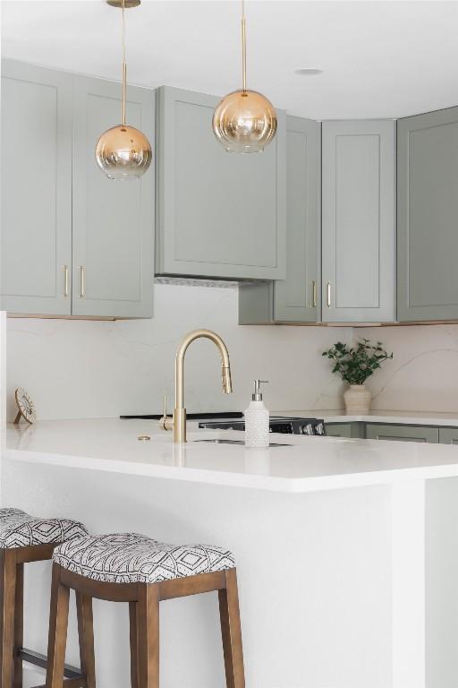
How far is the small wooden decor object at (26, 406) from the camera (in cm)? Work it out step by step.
Edges: (19, 388), (18, 424)
Actual span ≈ 15.0 cm
Span in pixels = √((19 - 18)² + (424 - 388)²) = 36 px
Focal length ≈ 960 px
Distance from the camera = focal length × actual span / span in pixels = 960 × 15.0 / 36 = 400.0 cm
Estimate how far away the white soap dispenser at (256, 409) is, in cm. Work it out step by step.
Edges: (256, 379), (256, 447)
Actual span ≈ 19.8 cm
Span in pixels = 447 - 379 = 68 px
Distance from the camera = focal length × actual span / span in pixels = 960 × 19.8 / 68 = 279.5 cm
